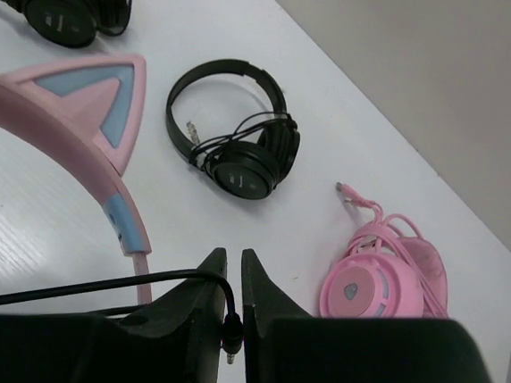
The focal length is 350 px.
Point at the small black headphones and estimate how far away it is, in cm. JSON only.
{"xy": [246, 169], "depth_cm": 34.9}
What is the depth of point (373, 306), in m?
0.323
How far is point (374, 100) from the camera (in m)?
0.584
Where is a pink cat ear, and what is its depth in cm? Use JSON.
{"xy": [99, 89], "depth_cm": 13.2}
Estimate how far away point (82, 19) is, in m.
0.345
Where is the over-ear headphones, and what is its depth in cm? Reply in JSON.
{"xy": [389, 274], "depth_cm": 33.9}
